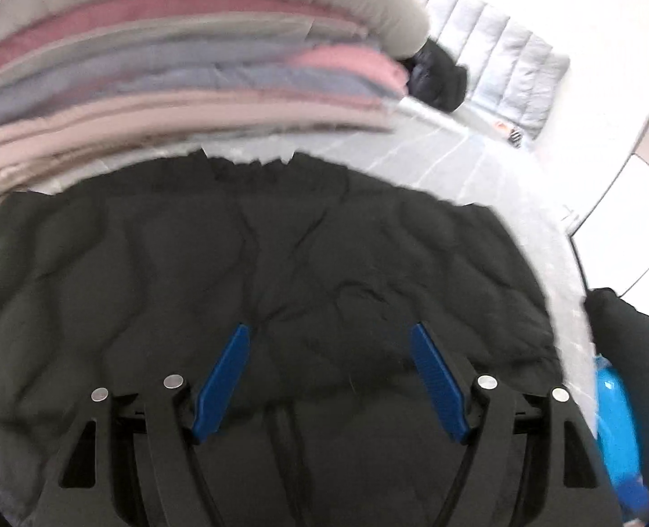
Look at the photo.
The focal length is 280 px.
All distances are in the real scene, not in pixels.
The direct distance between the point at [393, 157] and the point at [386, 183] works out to 13.5 centimeters.
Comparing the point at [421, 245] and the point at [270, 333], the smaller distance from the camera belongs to the point at [270, 333].
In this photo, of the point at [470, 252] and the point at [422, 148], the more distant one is the point at [422, 148].
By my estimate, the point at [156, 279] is 16.6 centimeters from the camera.
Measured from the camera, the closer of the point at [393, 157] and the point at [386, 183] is the point at [386, 183].
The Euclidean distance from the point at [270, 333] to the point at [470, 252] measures 22.3 centimeters.
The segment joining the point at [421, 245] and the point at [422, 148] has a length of 33.5 centimeters.
